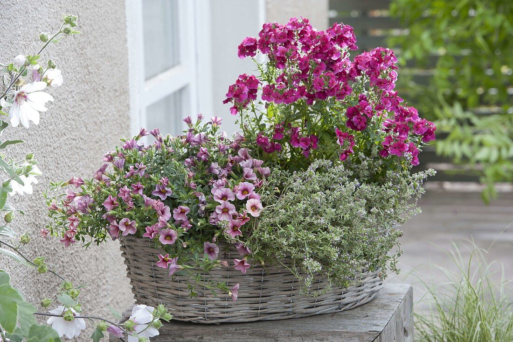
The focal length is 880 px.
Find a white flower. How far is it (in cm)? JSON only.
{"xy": [29, 103], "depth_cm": 129.7}
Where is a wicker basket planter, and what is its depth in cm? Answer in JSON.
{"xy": [249, 303], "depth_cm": 151.6}
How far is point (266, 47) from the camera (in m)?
1.587
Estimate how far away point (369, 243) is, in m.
1.524
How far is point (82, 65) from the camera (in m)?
1.787
